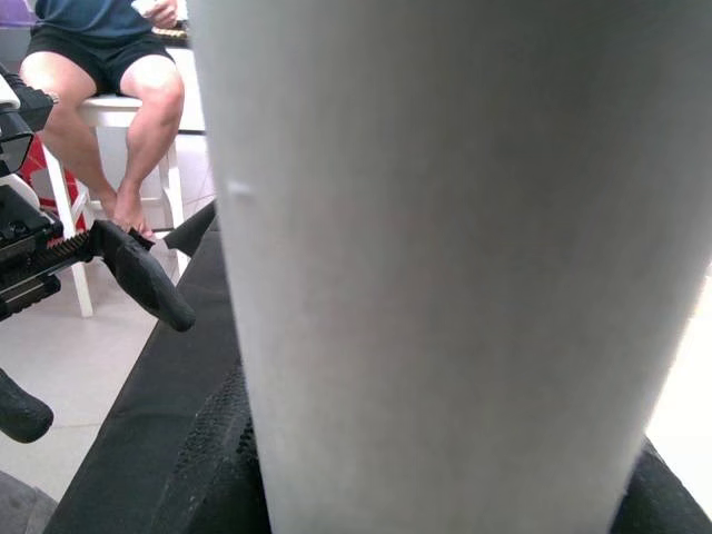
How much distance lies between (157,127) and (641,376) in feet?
4.09

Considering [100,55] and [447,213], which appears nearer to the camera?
[447,213]

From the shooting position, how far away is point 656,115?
1.61 inches

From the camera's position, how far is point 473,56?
3.9 cm

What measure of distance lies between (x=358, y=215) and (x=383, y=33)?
17 millimetres

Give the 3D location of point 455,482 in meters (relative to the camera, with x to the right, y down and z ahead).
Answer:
(0.012, 0.028, 0.057)

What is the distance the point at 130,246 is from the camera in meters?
0.25

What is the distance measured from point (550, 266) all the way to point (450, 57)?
22mm

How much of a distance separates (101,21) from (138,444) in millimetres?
1124

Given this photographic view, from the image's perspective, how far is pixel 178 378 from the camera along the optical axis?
29.8cm

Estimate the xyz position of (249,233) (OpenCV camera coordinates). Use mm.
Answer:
(-13, -3, 52)

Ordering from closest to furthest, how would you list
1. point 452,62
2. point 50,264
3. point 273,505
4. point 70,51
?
point 452,62, point 273,505, point 50,264, point 70,51

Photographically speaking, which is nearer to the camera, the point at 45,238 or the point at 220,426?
the point at 220,426

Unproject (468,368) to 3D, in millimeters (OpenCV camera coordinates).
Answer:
(12, 12, 50)

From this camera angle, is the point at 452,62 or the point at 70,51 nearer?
the point at 452,62

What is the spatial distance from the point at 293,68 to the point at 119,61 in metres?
1.27

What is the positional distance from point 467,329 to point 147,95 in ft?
4.07

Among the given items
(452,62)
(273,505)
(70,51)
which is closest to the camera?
(452,62)

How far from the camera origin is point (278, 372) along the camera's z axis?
0.06 metres

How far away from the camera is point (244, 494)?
61 mm

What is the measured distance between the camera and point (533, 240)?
44 mm

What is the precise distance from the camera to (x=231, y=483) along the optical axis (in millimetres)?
60

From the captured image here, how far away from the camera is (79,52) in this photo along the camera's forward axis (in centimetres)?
104.7
